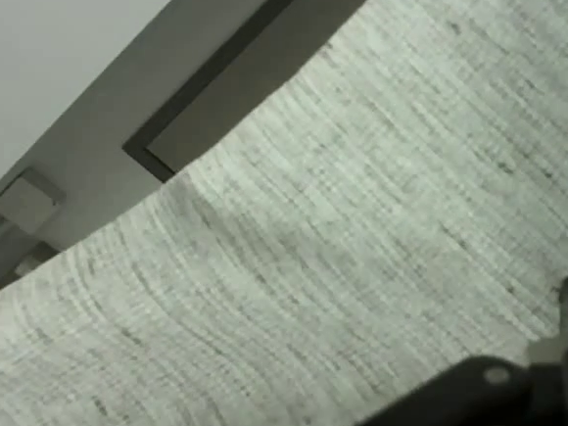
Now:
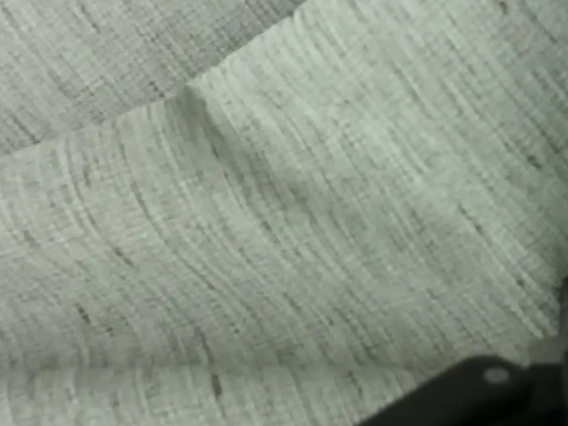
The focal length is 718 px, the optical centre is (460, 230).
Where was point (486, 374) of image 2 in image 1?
on the gripper
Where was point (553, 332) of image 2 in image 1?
moved
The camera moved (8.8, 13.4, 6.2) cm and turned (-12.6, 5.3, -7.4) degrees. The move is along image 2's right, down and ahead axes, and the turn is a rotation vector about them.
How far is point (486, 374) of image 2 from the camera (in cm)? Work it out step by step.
In image 1: it moves with the camera, so can't triangulate
Estimated depth ~ 11.9 cm
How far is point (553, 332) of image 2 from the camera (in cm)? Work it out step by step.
In image 1: it moved, so can't triangulate
Estimated depth ~ 17.3 cm
